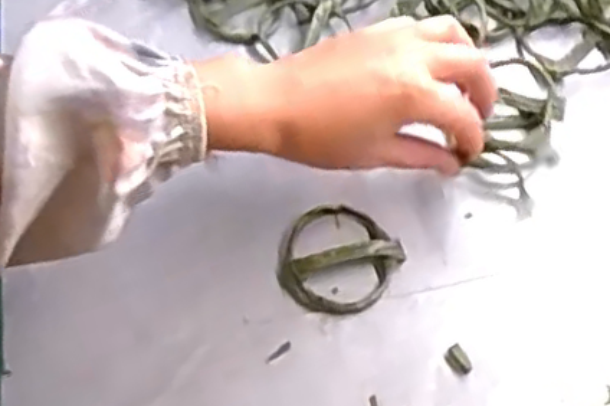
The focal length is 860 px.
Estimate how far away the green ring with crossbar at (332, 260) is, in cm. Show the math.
Edge pixels: (277, 260), (405, 260)
Real size: about 7.2 cm
Apparent size = 405 - 277 = 128 px
Distance from the camera = focal length * real size / apparent size = 860 * 7.2 / 128 = 48.4 cm
